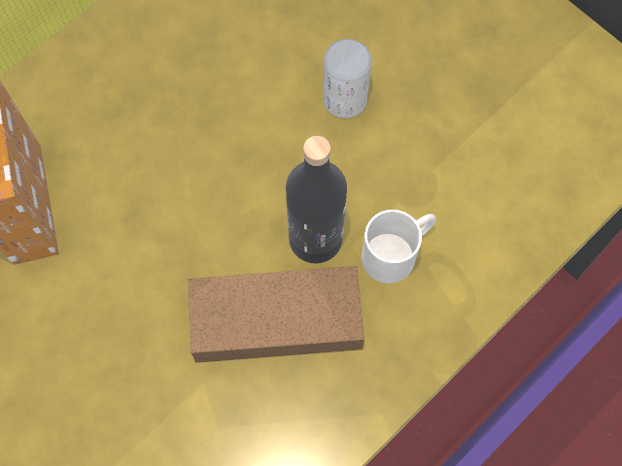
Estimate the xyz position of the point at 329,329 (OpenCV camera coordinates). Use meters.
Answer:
(0.025, 0.127, 1.257)

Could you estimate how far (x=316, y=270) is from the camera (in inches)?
50.58

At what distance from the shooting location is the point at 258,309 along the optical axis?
1.266 m

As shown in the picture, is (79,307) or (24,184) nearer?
(24,184)

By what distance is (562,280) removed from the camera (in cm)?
218.1

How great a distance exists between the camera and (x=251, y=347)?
49.17 inches

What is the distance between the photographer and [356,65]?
4.332 ft

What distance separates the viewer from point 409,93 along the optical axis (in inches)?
56.79

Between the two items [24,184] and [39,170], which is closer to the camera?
[24,184]

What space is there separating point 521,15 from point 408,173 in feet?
1.066

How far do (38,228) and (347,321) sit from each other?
0.422 m

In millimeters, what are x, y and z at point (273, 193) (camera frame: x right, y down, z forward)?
(-54, -57, 1387)

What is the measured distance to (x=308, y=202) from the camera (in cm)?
116.1

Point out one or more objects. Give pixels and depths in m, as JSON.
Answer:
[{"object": "bottle", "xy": [316, 204], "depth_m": 1.161}, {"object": "can", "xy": [346, 78], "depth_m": 1.315}]

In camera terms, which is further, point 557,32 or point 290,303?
point 557,32

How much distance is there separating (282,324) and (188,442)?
7.84 inches

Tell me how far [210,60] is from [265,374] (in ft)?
1.612

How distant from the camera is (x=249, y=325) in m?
1.259
